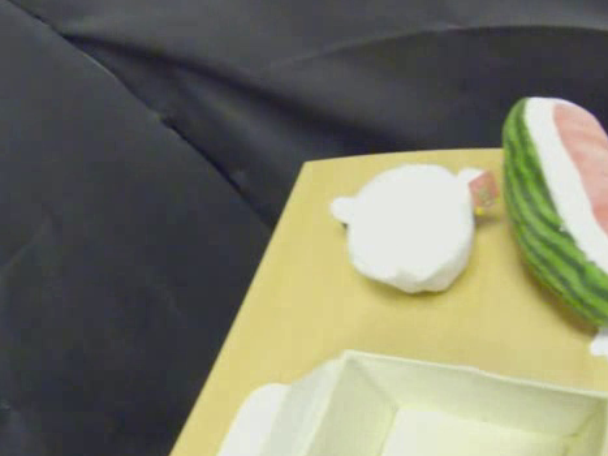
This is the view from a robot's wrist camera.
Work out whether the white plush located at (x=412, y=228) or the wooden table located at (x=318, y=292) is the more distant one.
The wooden table

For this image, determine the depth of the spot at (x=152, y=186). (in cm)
~89.3 centimeters

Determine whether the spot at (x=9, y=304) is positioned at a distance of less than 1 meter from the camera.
Yes

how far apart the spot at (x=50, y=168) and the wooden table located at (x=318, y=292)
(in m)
~0.605 meters

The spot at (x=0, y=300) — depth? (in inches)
~27.0 inches

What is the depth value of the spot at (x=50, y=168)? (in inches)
~29.2 inches

